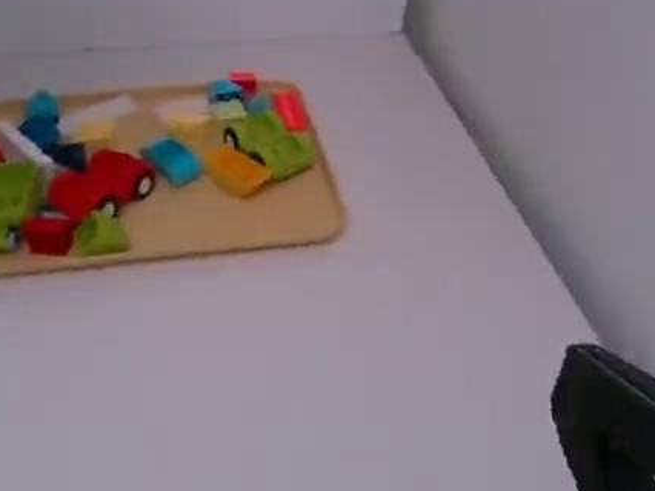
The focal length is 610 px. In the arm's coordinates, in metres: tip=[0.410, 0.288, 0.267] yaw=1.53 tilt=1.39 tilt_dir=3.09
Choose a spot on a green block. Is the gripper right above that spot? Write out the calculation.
Green block: at (100, 234)
Where the gripper would land: below the picture
Gap right in the picture: about -0.137 m
Gap up in the picture: about 0.316 m
Picture right, in the arm's axes = (cos(yaw), sin(yaw)) = (cos(1.53), sin(1.53)) = (0.041, 0.999)
Picture up, in the arm's axes = (-sin(yaw), cos(yaw)) = (-0.999, 0.041)
Move = gap right * picture right + gap up * picture up = -0.137 * (0.041, 0.999) + 0.316 * (-0.999, 0.041) = (-0.321, -0.124) m
Goal = tip + move = (0.410, 0.288) + (-0.321, -0.124) = (0.089, 0.164) m
Length of the move = sqrt((-0.321)^2 + (-0.124)^2) = 0.344 m
Lined up (within 0.02 m)? 0.344 >= 0.02, so no
